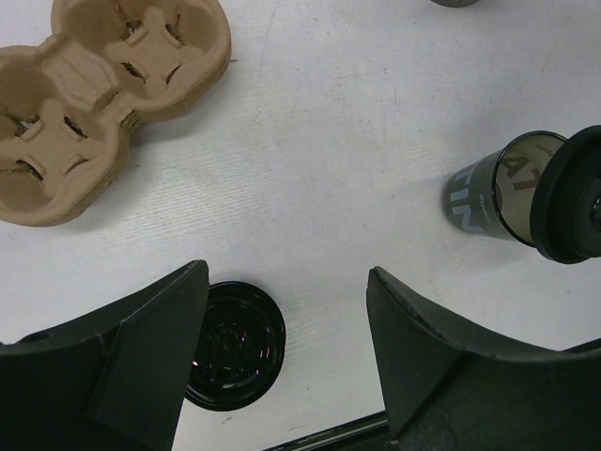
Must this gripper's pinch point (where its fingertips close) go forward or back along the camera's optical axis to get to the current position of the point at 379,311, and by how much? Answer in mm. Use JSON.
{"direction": "back", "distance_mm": 26}

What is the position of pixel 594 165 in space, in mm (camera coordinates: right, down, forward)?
(179, -39, 221)

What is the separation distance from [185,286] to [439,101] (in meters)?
0.333

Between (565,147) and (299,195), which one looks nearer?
(565,147)

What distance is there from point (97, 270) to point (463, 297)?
33.6cm

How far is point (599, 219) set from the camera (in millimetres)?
227

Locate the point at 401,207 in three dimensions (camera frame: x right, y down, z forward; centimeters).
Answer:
(9.8, -2.2, 35.3)

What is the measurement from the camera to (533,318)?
375mm

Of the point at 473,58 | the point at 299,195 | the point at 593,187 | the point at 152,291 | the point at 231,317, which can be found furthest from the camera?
the point at 473,58

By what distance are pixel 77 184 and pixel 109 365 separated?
21.4 cm

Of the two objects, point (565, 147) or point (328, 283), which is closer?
point (565, 147)

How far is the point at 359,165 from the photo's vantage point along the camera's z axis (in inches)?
13.66

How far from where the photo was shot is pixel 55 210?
243 millimetres

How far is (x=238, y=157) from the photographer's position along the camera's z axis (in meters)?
0.327

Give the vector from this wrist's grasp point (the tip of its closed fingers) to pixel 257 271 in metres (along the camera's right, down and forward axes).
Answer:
(-0.031, 0.019, 0.179)

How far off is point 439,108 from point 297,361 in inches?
10.96

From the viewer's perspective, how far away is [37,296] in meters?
0.296

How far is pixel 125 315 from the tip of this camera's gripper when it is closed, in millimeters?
70

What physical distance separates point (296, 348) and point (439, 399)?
0.272 meters

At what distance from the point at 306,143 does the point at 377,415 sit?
0.262 metres

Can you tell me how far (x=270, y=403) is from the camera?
0.327 metres

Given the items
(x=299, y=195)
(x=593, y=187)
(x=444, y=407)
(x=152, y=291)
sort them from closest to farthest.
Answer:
(x=444, y=407) < (x=152, y=291) < (x=593, y=187) < (x=299, y=195)

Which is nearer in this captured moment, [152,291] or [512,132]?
[152,291]

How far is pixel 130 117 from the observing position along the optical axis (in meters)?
0.258

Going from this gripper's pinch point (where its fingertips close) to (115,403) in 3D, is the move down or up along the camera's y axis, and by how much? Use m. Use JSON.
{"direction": "down", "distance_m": 0.020}

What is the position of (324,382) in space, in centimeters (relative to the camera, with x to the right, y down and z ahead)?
(2.4, 14.0, 33.6)

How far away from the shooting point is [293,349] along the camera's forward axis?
332 mm
